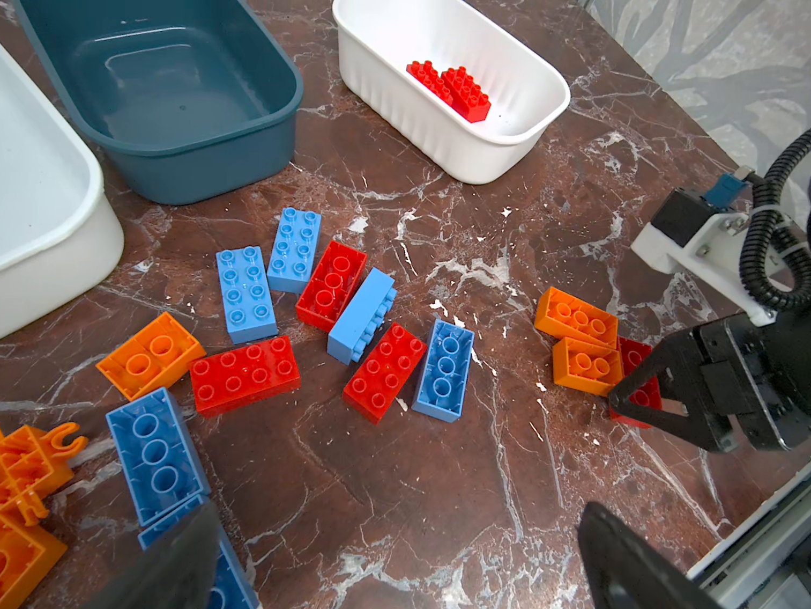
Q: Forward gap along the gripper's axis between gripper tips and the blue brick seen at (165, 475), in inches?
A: Approximately 3.3 inches
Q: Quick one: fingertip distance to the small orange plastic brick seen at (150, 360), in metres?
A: Approximately 0.204 metres
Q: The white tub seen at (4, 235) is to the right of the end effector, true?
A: Nope
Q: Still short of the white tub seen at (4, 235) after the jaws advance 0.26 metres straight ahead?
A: Nope
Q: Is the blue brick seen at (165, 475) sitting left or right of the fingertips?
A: Left
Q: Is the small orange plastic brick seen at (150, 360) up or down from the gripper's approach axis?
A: Down
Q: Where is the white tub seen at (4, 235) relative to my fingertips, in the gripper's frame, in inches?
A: 11.1 inches left, 0.9 inches up, 7.9 inches forward
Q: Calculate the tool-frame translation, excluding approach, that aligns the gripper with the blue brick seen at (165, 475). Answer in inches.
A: 5.1 inches left, 3.0 inches down
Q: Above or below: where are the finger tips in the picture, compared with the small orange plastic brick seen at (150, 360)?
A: Below
